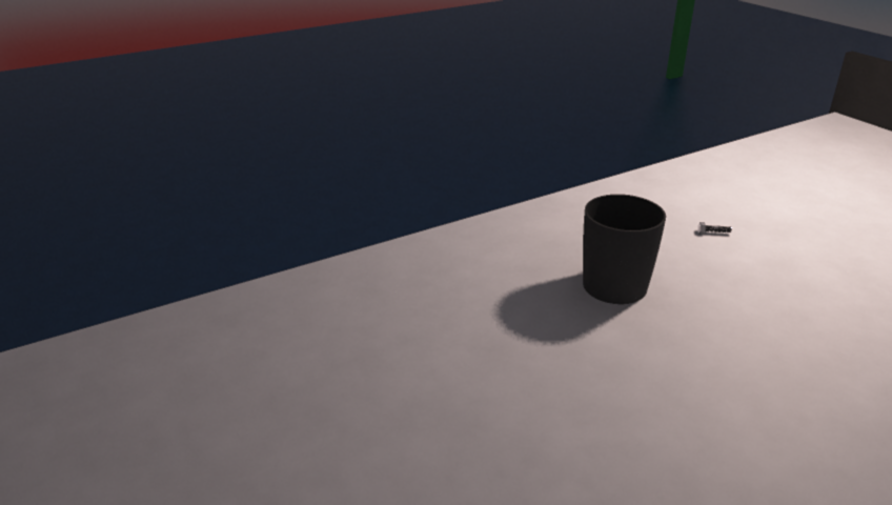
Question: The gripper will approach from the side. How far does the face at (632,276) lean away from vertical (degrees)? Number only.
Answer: 5

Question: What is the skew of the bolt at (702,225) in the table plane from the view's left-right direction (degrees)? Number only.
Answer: 7

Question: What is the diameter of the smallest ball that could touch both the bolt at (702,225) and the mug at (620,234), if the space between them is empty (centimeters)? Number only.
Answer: 13.2

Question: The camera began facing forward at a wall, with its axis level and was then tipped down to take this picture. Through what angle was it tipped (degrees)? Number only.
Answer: 31

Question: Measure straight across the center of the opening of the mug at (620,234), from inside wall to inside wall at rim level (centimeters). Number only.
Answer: 9.0

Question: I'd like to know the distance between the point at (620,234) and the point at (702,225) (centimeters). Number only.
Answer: 25.4

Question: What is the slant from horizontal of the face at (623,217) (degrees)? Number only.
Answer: 87

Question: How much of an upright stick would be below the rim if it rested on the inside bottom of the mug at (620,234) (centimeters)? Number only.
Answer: 10.1

